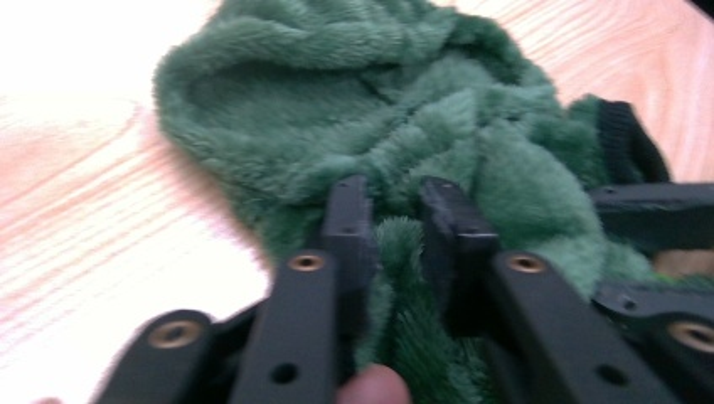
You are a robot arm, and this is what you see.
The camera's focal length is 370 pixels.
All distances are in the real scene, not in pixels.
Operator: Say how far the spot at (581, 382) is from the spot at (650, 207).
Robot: Around 8 cm.
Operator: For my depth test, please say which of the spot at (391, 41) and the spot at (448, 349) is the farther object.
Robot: The spot at (391, 41).
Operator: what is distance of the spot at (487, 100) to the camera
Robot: Around 12 cm.
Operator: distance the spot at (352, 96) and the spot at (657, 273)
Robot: Around 10 cm.
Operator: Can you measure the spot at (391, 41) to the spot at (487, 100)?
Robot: Around 4 cm.
